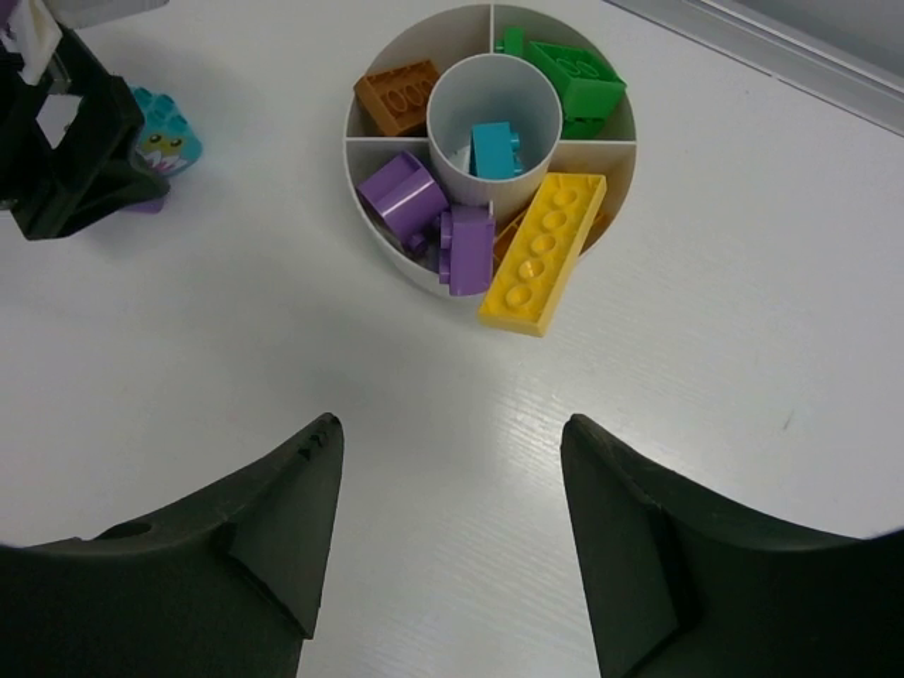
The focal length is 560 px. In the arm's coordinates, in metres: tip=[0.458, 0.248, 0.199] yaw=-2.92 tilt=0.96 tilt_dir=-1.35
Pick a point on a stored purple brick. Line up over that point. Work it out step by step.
Stored purple brick: pixel (403, 194)
Where the gripper would land: (454, 418)
Gap right in the image ≈ -0.022 m
Gap up in the image ≈ 0.111 m
Image right, in the arm's axes = (cos(yaw), sin(yaw)) = (cos(-2.92), sin(-2.92)) = (-0.976, -0.220)
Image up, in the arm's axes = (-sin(yaw), cos(yaw)) = (0.220, -0.976)
Move = gap right * image right + gap up * image up = -0.022 * (-0.976, -0.220) + 0.111 * (0.220, -0.976) = (0.046, -0.103) m
Goal = tip + move = (0.458, 0.248) + (0.046, -0.103) = (0.504, 0.145) m
Length of the move = sqrt(0.046^2 + (-0.103)^2) = 0.113 m
Lined up before moving (within 0.02 m)? 0.113 >= 0.02, so no
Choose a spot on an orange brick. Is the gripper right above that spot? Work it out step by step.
Orange brick: pixel (393, 95)
Where the gripper would land: (454, 418)
Gap right in the image ≈ -0.028 m
Gap up in the image ≈ 0.166 m
Image right, in the arm's axes = (cos(yaw), sin(yaw)) = (cos(-2.92), sin(-2.92)) = (-0.976, -0.220)
Image up, in the arm's axes = (-sin(yaw), cos(yaw)) = (0.220, -0.976)
Move = gap right * image right + gap up * image up = -0.028 * (-0.976, -0.220) + 0.166 * (0.220, -0.976) = (0.064, -0.156) m
Goal = tip + move = (0.458, 0.248) + (0.064, -0.156) = (0.522, 0.092) m
Length of the move = sqrt(0.064^2 + (-0.156)^2) = 0.169 m
Lined up (within 0.02 m)? 0.169 >= 0.02, so no
